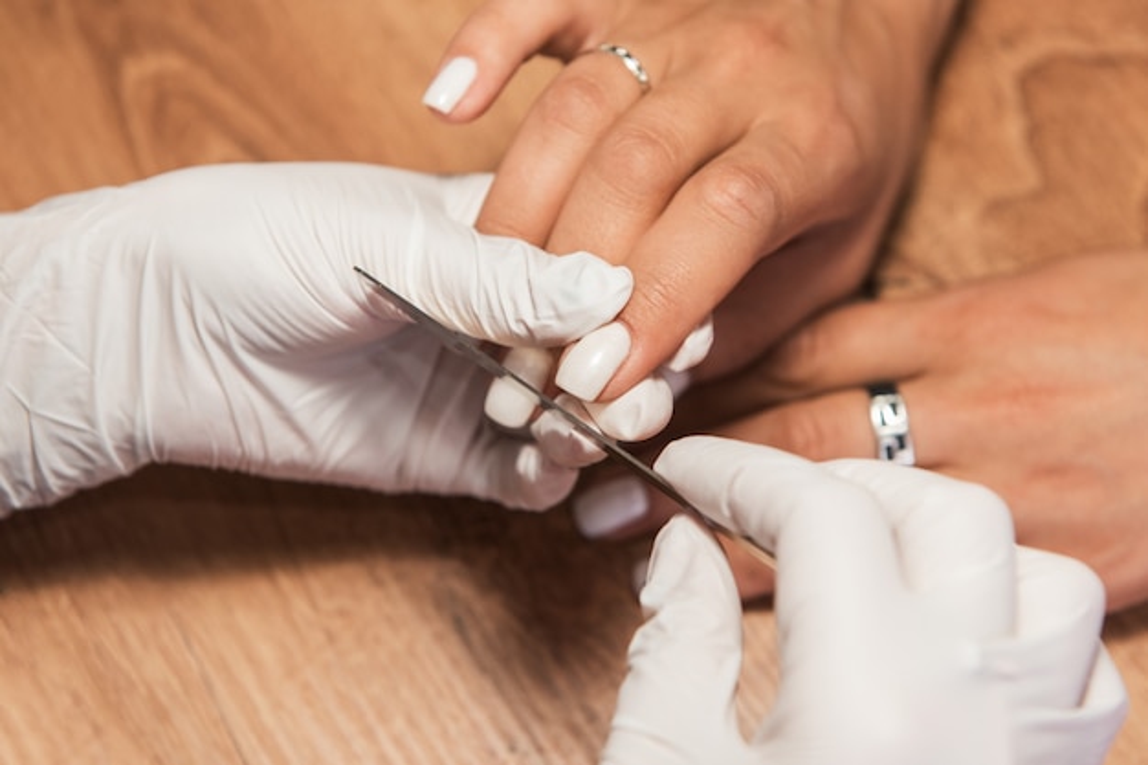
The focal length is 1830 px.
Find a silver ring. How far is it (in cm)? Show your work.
Location: (890, 424)
Edge pixels: (879, 384), (901, 463)
Size in pixels = √((901 − 879)² + (463 − 384)²) = 82 px
Real size ≈ 1.7 cm
Depth = focal length × real size / size in pixels = 1830 × 1.7 / 82 = 37.9 cm
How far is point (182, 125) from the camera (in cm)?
40.8
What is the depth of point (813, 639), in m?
0.288
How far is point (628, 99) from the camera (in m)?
0.365
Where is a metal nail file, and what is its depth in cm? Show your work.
Location: (549, 402)
Edge pixels: (354, 266), (772, 564)
Size in pixels = √((772 − 354)² + (564 − 266)²) = 513 px
Real size ≈ 9.2 cm
Depth = focal length × real size / size in pixels = 1830 × 9.2 / 513 = 32.8 cm
